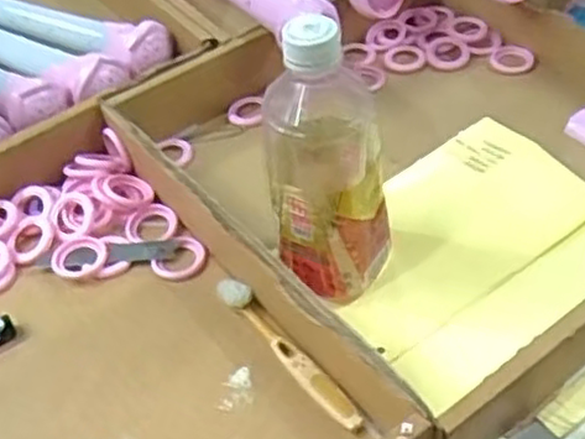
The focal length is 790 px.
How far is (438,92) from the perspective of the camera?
2.208 feet

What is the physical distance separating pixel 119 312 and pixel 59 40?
31.9 centimetres

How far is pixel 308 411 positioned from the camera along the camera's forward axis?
18.42 inches

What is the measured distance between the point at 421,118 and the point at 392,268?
170 millimetres

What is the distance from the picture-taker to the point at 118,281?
548mm

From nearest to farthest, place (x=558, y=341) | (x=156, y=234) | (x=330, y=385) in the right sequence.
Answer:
(x=558, y=341) → (x=330, y=385) → (x=156, y=234)

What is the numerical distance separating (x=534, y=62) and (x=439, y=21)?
0.10 meters

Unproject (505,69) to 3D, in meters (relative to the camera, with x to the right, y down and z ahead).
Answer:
(0.184, -0.129, 0.681)

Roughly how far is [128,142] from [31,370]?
182 millimetres

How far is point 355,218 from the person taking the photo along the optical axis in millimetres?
471

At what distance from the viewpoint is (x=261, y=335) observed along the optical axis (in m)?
0.51

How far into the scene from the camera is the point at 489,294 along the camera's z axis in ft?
1.68

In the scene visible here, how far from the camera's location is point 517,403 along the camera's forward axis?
44.9 centimetres

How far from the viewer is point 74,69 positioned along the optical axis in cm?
66.9

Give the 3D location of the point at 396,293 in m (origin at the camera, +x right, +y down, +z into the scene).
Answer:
(0.069, 0.049, 0.525)

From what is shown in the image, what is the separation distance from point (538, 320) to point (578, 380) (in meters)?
0.04

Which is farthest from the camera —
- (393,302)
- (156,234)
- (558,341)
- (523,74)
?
(523,74)

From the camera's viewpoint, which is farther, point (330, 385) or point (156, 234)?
point (156, 234)

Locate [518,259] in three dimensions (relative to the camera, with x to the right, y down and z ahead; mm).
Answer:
(151, 26, 523)

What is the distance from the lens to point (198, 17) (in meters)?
0.69

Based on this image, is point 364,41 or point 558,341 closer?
point 558,341

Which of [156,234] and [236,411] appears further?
[156,234]

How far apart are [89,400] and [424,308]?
0.711 ft
